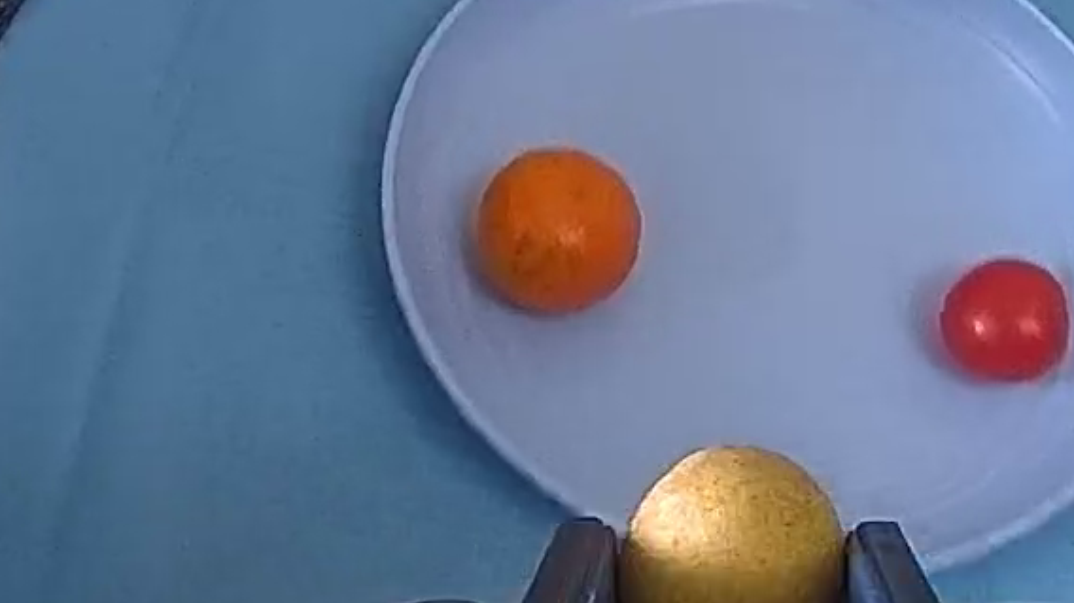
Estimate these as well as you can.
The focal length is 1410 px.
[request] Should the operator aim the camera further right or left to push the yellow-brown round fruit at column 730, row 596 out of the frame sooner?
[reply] left
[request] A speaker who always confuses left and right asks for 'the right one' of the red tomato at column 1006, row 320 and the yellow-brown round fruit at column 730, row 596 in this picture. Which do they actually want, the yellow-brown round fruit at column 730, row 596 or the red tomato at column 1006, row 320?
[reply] the yellow-brown round fruit
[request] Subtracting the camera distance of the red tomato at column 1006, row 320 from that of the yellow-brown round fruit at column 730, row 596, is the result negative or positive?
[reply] negative
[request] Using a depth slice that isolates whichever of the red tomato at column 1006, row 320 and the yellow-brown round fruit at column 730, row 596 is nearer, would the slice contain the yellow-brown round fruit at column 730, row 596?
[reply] yes
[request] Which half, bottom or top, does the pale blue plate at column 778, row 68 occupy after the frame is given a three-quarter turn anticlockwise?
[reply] bottom
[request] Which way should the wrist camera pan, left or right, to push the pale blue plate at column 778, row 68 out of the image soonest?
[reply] left
